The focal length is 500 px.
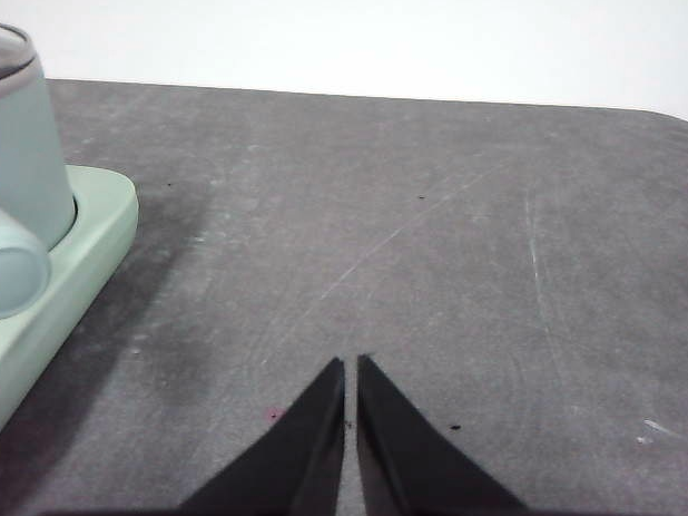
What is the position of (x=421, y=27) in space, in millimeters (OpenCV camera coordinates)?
(100, -299, 649)

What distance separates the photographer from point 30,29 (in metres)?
0.675

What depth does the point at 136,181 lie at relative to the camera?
456 millimetres

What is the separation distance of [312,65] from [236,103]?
118 mm

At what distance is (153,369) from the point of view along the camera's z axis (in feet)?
0.899

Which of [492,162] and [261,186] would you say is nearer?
[261,186]

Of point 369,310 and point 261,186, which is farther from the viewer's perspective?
point 261,186

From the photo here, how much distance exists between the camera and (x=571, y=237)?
41.0cm

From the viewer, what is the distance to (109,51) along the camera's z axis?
0.687m

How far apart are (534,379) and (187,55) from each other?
617 mm

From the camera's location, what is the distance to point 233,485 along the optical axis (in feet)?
0.235

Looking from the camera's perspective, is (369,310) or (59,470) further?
(369,310)

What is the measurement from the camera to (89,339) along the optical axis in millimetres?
290

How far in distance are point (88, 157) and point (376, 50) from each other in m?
0.385

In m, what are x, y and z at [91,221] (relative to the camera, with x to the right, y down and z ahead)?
(-0.144, -0.021, 0.290)

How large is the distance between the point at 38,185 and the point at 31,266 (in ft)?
0.357

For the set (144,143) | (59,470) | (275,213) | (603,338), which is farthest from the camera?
(144,143)

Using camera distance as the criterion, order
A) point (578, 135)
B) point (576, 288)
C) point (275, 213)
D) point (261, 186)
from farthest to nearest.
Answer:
point (578, 135) → point (261, 186) → point (275, 213) → point (576, 288)

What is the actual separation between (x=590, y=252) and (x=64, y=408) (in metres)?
0.369

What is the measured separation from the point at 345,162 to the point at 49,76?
481 mm

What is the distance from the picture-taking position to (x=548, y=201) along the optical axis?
0.465m

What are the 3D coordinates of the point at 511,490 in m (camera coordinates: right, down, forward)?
(0.075, 0.104, 0.226)

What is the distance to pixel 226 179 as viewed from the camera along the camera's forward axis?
1.534 feet
